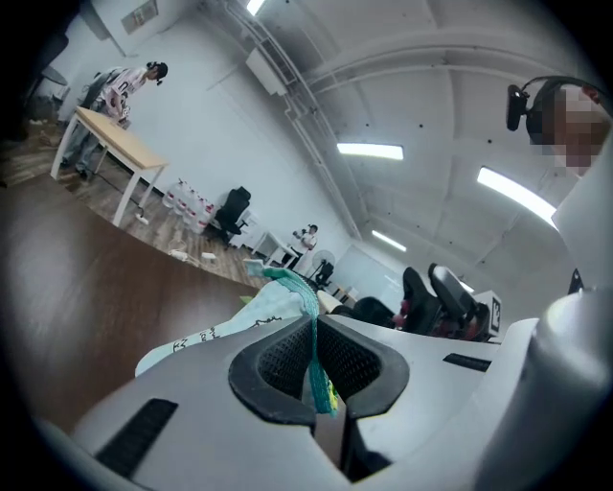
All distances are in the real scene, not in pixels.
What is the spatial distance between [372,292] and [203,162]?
594.5cm

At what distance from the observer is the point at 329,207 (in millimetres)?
4631

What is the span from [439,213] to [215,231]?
5.21 m

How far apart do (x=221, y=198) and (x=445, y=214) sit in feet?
16.63

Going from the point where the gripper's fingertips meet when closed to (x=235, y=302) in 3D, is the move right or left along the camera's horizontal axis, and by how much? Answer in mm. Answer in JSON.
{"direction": "left", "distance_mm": 325}

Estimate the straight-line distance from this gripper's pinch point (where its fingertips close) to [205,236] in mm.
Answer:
2981

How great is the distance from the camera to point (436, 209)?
2851 millimetres

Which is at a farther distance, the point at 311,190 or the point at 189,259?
the point at 311,190

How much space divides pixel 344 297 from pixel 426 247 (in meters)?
3.31

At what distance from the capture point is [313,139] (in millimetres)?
3082

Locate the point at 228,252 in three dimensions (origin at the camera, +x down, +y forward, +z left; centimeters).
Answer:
(14.7, 258.5, 160.7)

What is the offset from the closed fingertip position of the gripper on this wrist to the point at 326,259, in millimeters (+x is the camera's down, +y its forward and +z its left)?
(438, 4834, -496)

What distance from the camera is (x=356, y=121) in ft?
7.92

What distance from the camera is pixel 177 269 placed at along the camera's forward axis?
0.41 meters

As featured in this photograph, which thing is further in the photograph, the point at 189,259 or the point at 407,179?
the point at 407,179

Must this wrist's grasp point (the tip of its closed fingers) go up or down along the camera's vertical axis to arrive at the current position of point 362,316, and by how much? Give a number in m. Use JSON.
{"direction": "down", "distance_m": 0.386}

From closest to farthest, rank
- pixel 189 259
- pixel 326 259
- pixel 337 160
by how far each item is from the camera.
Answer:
pixel 189 259, pixel 337 160, pixel 326 259

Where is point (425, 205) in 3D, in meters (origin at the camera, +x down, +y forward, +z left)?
(-0.997, 3.051, -2.882)

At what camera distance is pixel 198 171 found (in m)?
2.15

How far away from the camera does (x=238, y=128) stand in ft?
7.20

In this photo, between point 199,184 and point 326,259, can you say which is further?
point 326,259

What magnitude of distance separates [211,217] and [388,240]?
473.3cm

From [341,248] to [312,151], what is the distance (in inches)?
164.74

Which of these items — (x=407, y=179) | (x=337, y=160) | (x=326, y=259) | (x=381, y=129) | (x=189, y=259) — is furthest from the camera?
(x=326, y=259)

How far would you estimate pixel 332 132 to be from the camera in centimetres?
229.4

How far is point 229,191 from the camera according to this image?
2692mm

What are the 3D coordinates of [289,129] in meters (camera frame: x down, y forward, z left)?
(-2.614, 2.770, 0.493)
